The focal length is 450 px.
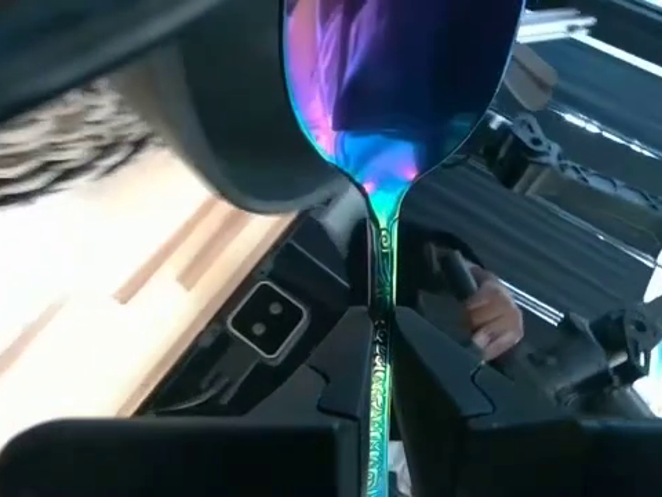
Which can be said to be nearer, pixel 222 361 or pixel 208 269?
pixel 208 269

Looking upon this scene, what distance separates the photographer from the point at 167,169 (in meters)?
0.191

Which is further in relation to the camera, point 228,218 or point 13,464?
point 228,218

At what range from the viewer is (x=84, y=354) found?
21.2cm

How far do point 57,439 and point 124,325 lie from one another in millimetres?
212

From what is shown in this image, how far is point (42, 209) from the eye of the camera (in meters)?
0.149

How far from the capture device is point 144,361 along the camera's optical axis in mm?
265

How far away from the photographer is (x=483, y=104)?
0.325ft

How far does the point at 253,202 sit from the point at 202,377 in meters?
0.251

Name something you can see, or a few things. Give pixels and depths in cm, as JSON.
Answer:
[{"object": "iridescent spoon", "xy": [396, 83], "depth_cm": 9.6}]

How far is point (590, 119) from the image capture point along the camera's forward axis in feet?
7.273

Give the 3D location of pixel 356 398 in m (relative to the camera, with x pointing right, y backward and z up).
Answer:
(0.004, -0.064, -0.021)

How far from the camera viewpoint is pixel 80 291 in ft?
0.614

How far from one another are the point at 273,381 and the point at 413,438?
24.9 cm

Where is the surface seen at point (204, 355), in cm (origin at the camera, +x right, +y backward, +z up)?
(-9.0, -32.0, -7.6)

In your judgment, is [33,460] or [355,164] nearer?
[33,460]

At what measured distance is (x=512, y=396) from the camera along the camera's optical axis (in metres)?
0.063

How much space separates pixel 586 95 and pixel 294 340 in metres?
2.522
